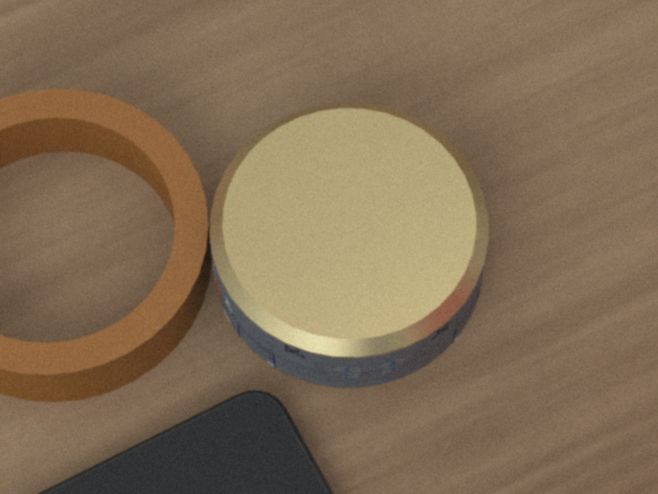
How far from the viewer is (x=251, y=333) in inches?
27.14

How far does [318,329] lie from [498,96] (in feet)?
0.387

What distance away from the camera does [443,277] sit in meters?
0.680

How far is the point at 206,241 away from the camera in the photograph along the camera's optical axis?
69.7 centimetres

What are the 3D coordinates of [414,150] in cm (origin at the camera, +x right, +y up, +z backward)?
(2.6, 3.0, -69.8)

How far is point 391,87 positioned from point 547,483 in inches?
5.65

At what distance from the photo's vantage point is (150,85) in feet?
2.448

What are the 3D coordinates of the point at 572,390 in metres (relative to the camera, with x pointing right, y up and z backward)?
(0.075, -0.044, -0.703)

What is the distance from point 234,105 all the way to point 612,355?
0.148 m

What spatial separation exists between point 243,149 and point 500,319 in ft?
0.317

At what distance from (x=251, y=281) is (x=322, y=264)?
0.87 inches

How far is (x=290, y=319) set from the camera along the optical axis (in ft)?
2.214

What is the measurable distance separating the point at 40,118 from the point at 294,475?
13.9cm

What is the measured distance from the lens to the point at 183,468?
2.244 ft

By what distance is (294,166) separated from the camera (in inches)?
27.37

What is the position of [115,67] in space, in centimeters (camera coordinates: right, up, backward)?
(-7.0, 5.9, -74.9)

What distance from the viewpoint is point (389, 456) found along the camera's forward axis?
69.4cm

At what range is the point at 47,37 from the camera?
75.3 cm
